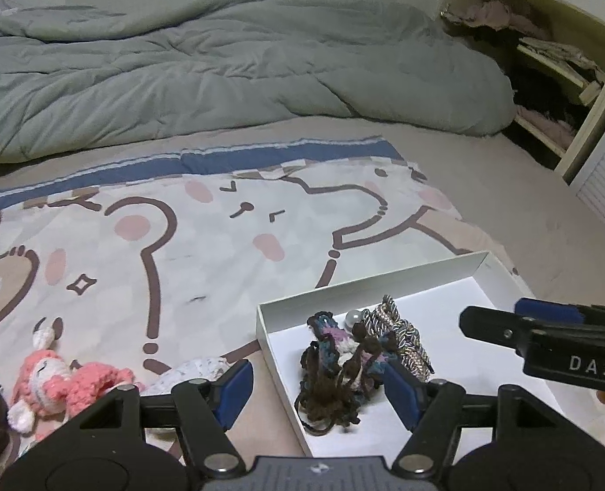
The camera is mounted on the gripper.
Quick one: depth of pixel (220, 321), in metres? 0.303
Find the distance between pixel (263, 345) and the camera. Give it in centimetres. 27.4
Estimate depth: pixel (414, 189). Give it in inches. 20.7
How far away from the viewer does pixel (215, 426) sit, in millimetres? 71
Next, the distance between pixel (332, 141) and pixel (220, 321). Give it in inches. 17.6
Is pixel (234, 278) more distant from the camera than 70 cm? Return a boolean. False
